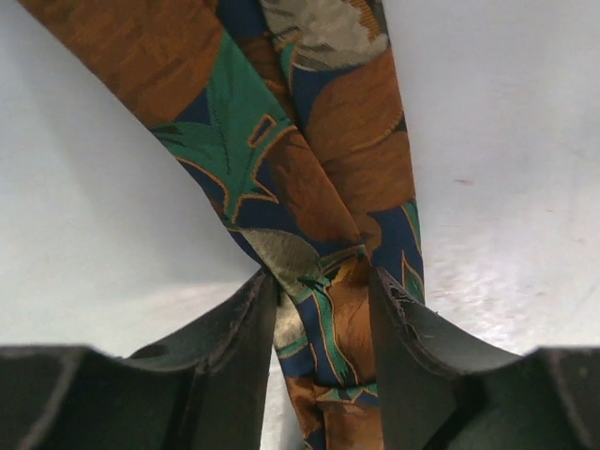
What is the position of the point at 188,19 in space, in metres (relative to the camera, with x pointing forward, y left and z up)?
(0.104, 0.028, 0.052)

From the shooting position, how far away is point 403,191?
0.462 ft

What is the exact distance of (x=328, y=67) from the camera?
0.381 feet

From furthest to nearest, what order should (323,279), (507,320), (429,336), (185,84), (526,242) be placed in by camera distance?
1. (507,320)
2. (526,242)
3. (323,279)
4. (185,84)
5. (429,336)

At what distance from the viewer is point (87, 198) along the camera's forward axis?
0.126m

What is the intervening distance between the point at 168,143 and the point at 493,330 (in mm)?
180

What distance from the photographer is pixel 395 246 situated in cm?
14.8

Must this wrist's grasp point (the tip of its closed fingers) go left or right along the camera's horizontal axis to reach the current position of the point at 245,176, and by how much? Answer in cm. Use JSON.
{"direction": "left", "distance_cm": 2.5}

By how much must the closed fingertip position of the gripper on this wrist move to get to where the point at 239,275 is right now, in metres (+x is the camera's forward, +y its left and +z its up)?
(0.002, 0.031, 0.000)

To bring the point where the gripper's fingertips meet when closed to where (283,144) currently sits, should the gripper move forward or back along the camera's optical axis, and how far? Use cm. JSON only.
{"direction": "back", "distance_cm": 2.9}

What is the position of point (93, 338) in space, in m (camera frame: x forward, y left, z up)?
(0.148, 0.073, -0.040)

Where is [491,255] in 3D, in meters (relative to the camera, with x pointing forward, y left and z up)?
(0.178, -0.088, -0.014)

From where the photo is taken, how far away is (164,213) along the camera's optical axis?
0.134 metres

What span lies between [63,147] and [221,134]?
45mm

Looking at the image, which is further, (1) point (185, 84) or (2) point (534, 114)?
(2) point (534, 114)

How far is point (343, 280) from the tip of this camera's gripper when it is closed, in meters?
0.008

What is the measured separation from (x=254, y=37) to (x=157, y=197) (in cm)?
5.7

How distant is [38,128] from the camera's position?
4.54 inches

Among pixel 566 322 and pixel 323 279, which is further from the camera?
pixel 566 322

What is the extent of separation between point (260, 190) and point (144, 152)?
0.036 meters

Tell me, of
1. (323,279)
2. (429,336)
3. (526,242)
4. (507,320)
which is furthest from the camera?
(507,320)

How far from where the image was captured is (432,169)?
5.94 inches

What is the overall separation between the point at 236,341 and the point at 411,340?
3.4cm

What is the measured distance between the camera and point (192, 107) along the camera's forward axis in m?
0.112

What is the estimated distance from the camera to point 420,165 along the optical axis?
149 mm

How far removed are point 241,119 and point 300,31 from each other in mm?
29

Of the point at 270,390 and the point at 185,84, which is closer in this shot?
the point at 185,84
